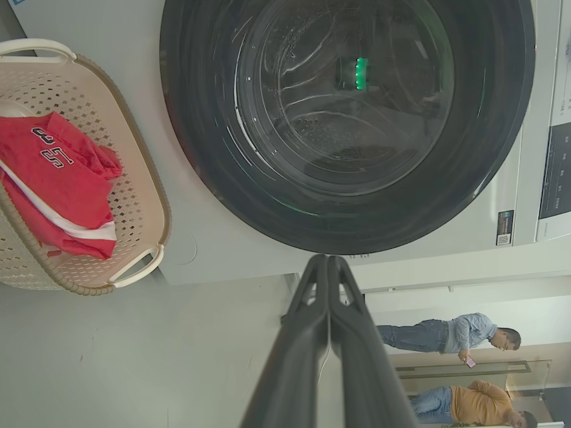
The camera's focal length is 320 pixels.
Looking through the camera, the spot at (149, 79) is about 18.7 inches away.
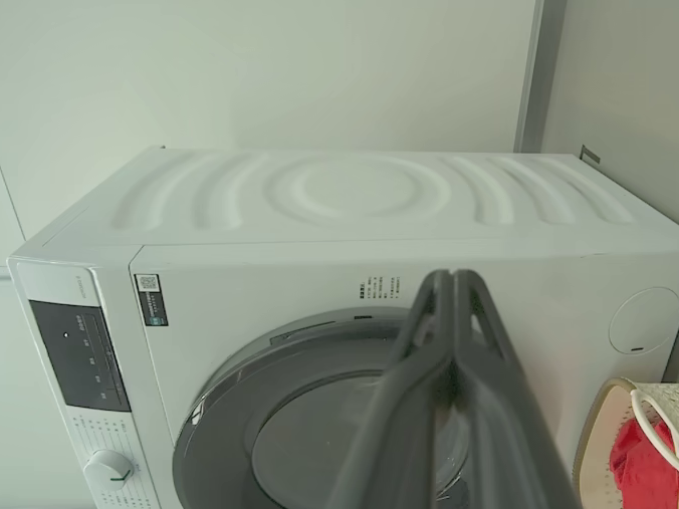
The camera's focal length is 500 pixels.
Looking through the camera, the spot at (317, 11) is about 28.8 inches away.
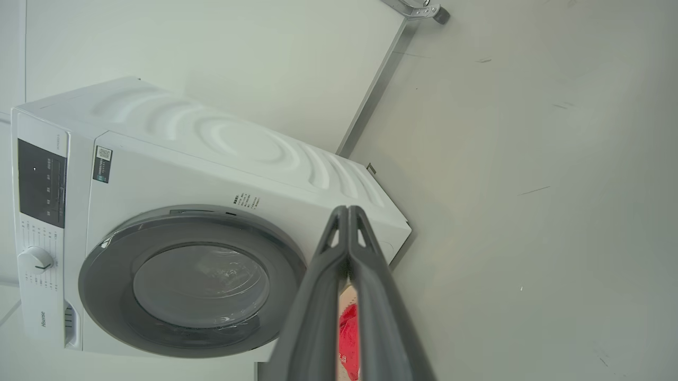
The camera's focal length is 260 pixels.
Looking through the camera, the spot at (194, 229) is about 19.6 inches away.
